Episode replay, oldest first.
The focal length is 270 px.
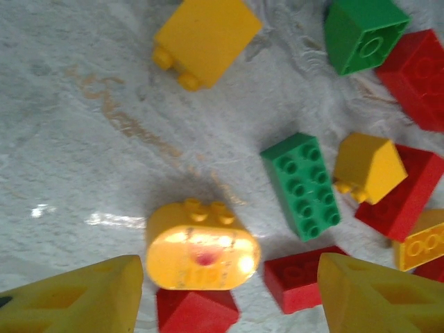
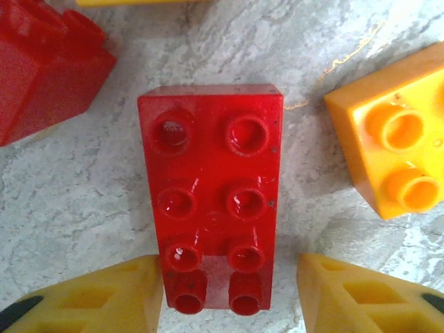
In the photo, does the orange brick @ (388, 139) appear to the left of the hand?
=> No.
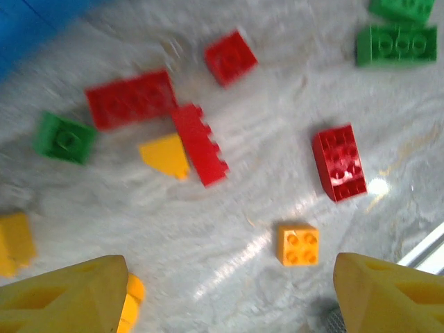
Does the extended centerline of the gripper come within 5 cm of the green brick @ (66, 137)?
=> No.
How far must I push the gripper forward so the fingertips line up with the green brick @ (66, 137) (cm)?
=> Around 12.5 cm.
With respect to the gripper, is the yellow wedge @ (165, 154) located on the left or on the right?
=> Left.
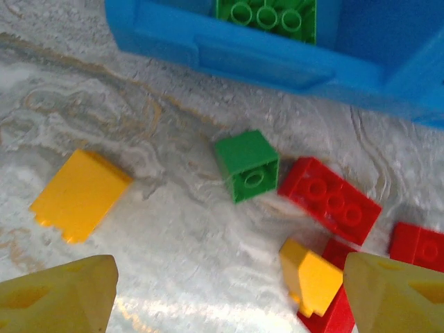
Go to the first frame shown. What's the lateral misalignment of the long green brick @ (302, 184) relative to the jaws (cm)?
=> 4.3 cm right.
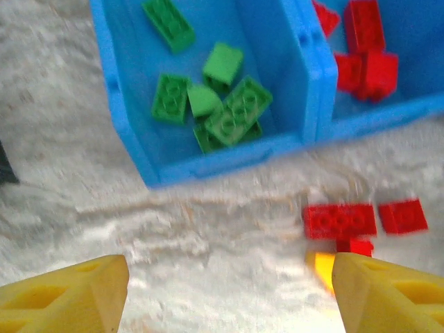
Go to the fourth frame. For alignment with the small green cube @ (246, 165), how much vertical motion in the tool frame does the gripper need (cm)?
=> 0.5 cm up.
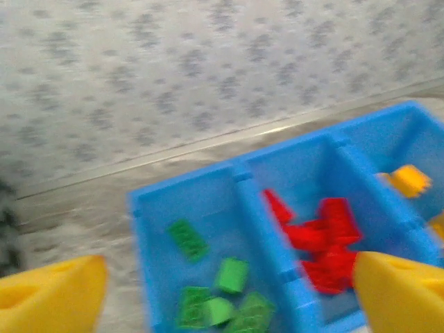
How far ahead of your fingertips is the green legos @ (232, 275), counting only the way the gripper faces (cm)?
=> Around 19.4 cm.
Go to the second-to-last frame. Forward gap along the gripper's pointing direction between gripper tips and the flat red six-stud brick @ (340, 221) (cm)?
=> Around 14.6 cm.
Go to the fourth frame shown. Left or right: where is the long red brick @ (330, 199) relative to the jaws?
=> Right.
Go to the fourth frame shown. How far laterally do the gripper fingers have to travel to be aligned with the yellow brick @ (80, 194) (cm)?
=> 7.6 cm left.
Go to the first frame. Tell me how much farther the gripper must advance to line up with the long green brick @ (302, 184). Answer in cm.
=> Around 7.3 cm.
